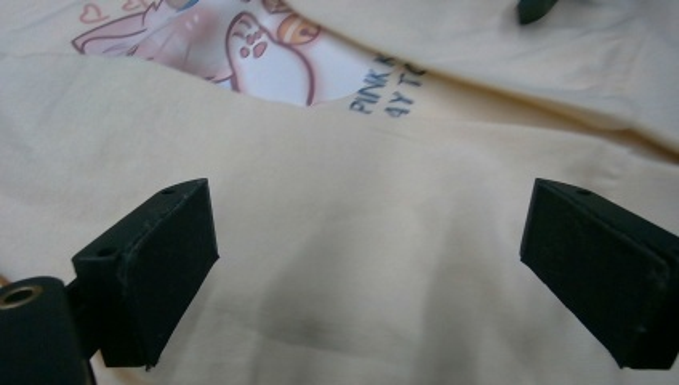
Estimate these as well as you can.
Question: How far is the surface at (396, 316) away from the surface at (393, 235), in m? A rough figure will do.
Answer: 0.03 m

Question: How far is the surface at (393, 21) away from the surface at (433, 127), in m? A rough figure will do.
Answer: 0.07 m

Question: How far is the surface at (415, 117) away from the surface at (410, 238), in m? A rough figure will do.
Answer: 0.06 m

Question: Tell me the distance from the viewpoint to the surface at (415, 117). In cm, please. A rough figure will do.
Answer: 16 cm

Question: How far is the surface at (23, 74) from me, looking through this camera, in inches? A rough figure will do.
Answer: 7 in

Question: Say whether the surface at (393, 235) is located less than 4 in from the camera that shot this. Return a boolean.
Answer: false

